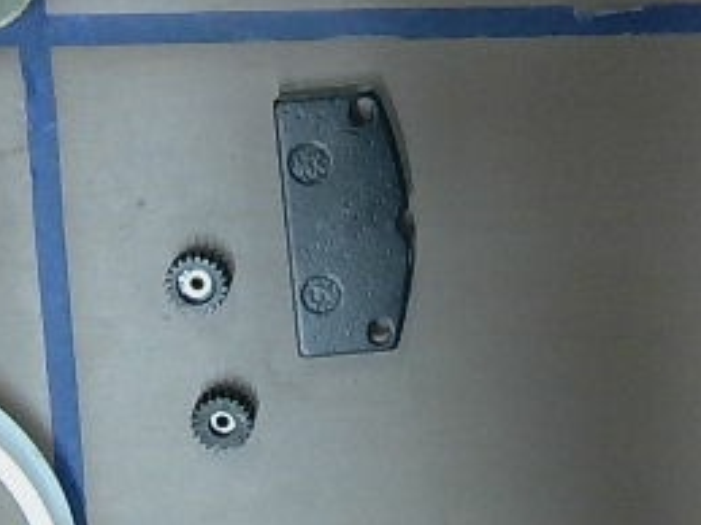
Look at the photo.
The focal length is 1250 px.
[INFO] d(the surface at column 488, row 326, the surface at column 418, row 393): 35 millimetres
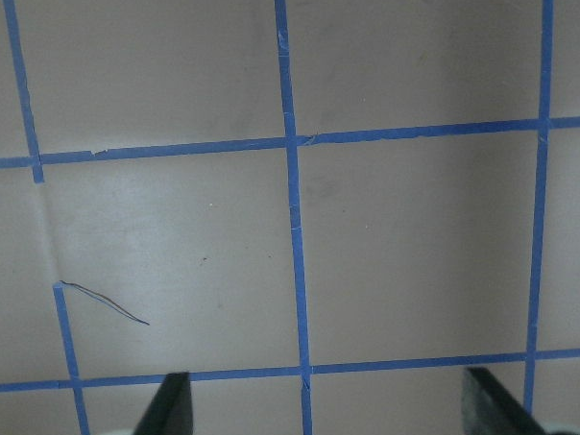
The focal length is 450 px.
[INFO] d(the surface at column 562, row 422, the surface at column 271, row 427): 320 millimetres
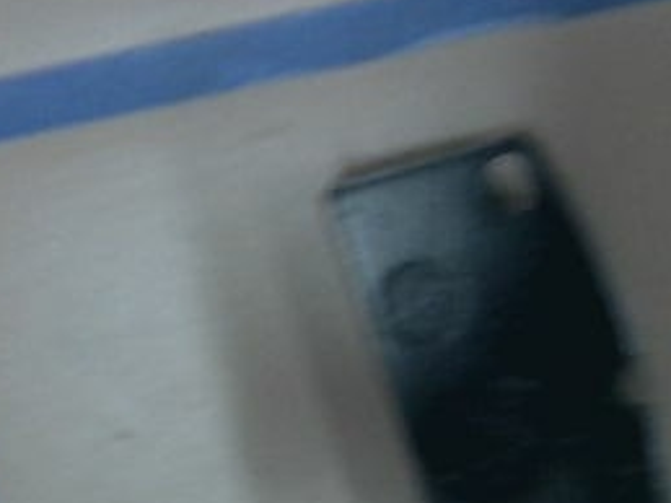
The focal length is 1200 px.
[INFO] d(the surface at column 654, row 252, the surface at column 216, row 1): 77 millimetres
